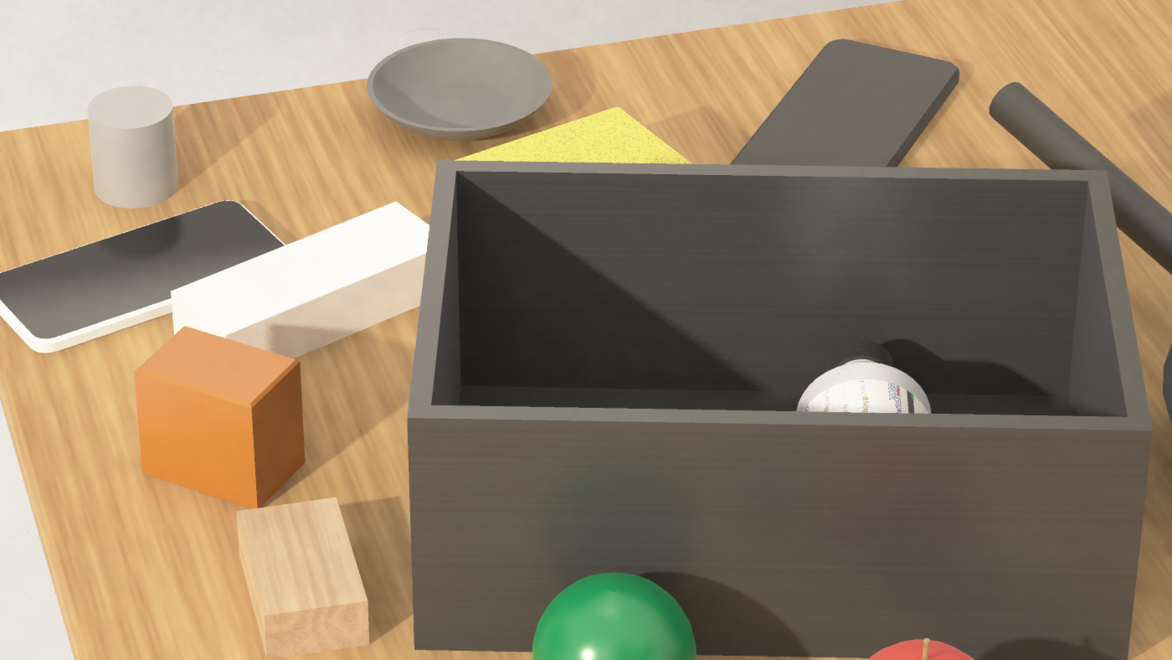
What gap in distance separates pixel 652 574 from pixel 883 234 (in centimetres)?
22.1

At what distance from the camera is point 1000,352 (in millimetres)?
1671

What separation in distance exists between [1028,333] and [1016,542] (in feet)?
0.635

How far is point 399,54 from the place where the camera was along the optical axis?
1914 millimetres

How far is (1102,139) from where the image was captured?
1880mm

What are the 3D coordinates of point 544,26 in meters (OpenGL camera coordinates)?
(-0.025, 0.180, -2.153)

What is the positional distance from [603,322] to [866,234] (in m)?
0.128

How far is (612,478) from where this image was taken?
1.480 m

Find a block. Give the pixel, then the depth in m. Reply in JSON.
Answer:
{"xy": [302, 578], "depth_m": 1.535}

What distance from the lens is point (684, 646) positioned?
57.50 inches

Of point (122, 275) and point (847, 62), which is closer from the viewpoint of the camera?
point (122, 275)

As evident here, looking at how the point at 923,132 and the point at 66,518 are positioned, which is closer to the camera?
the point at 66,518

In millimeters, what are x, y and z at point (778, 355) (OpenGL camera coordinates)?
(89, -12, -1675)

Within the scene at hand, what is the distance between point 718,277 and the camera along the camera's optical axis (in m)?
1.652

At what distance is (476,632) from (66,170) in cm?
44.5

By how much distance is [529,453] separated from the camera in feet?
4.836

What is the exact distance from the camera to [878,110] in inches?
74.32
